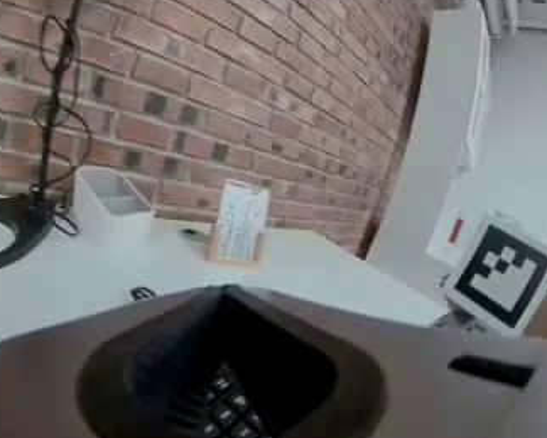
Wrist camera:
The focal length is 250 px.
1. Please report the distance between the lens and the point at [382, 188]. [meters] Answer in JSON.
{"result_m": 1.309}
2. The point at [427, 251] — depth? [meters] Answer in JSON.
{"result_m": 1.104}
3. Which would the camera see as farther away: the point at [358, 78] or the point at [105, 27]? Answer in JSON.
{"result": "point at [358, 78]"}
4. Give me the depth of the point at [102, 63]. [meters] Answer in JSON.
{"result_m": 0.314}
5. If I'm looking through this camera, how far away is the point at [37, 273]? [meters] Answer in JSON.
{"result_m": 0.215}
